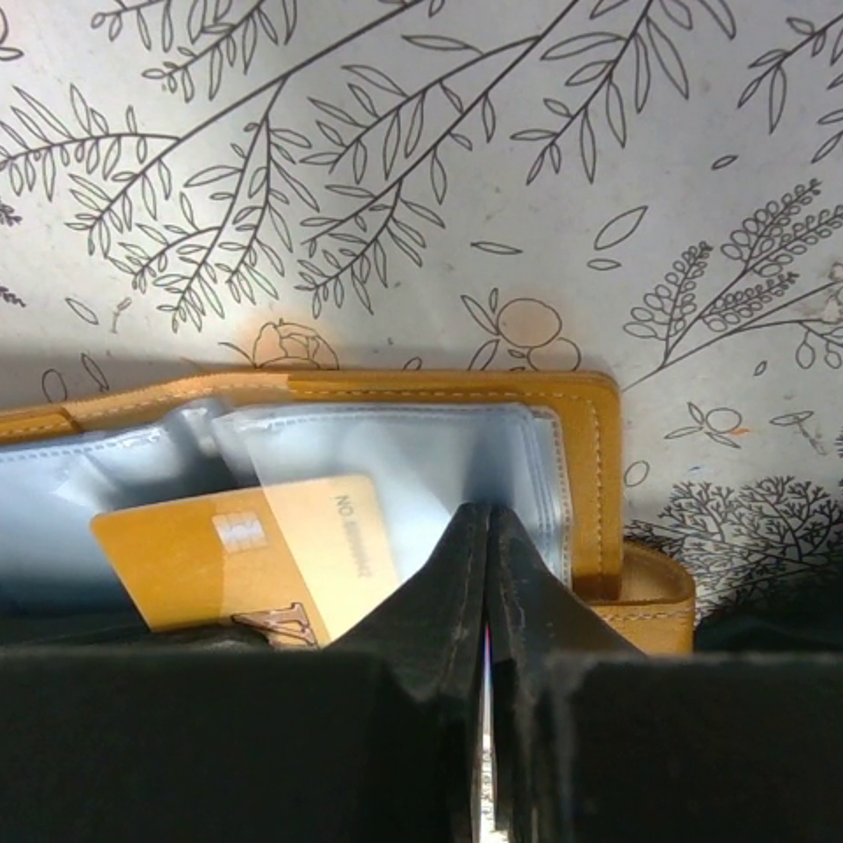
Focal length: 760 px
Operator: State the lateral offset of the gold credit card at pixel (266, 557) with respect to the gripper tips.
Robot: Estimate: 4.5cm left.
